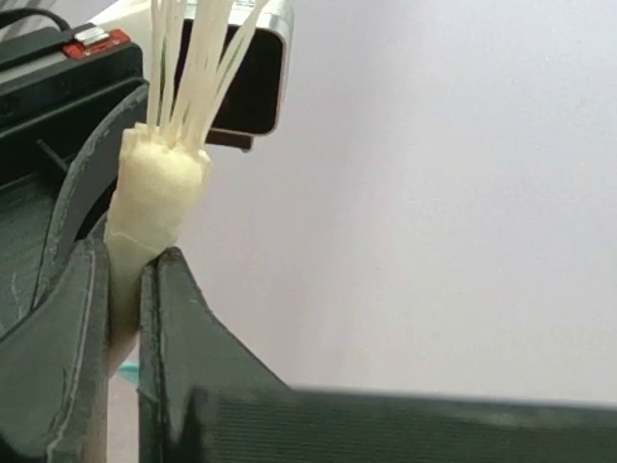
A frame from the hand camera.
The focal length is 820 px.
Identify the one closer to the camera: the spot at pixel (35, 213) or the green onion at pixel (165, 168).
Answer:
the green onion at pixel (165, 168)
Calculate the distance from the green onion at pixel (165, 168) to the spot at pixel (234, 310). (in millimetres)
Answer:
331 millimeters
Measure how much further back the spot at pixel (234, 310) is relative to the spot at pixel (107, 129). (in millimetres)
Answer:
232 millimeters
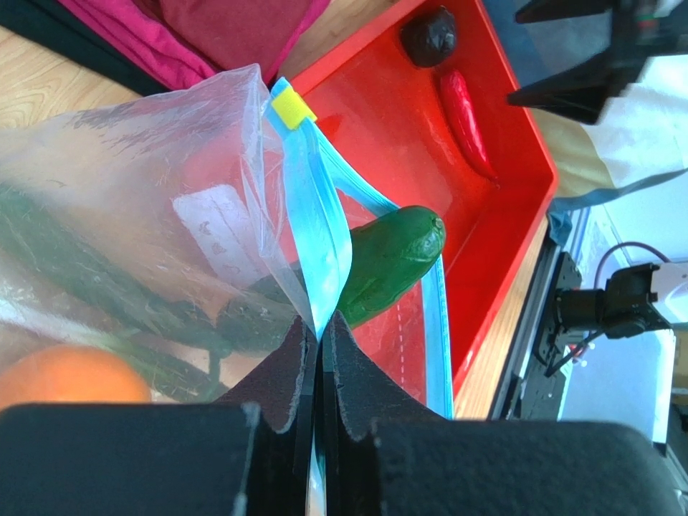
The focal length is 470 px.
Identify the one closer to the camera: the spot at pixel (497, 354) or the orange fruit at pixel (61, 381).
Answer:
the orange fruit at pixel (61, 381)
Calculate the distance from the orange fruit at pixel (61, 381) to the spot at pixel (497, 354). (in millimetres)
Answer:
524 millimeters
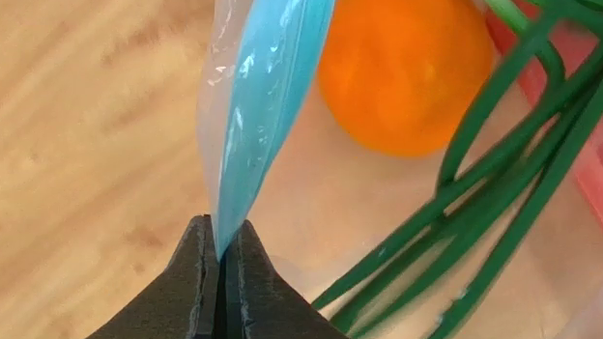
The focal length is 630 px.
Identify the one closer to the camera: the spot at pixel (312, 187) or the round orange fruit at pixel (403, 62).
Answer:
the round orange fruit at pixel (403, 62)
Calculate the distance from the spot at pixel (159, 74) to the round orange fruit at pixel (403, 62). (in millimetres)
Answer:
179 millimeters
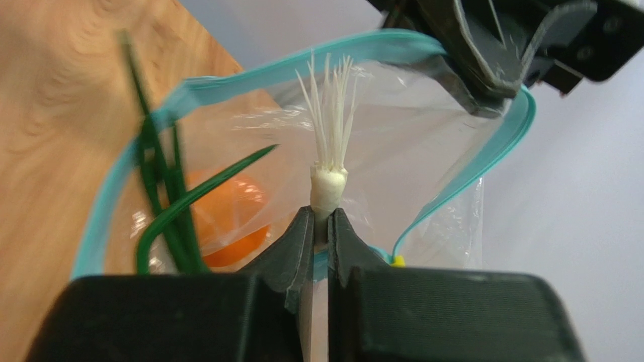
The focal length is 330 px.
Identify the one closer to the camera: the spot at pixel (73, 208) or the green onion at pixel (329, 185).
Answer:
the green onion at pixel (329, 185)
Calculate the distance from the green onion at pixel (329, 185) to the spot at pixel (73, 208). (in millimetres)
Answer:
186 millimeters
